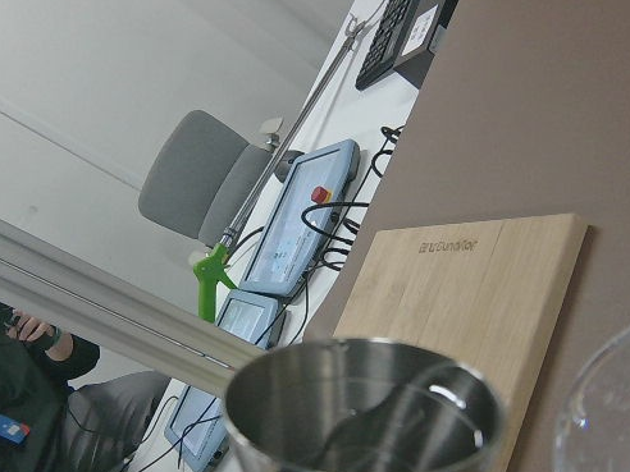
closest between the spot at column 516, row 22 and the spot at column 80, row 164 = spot at column 516, row 22
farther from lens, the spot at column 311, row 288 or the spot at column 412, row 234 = spot at column 311, row 288
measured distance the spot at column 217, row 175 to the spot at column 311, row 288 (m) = 1.331
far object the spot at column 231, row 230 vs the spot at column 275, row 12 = spot at column 275, row 12
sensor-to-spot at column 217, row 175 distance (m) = 2.177
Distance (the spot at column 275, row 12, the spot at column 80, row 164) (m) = 1.023
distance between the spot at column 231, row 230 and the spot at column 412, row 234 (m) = 0.659
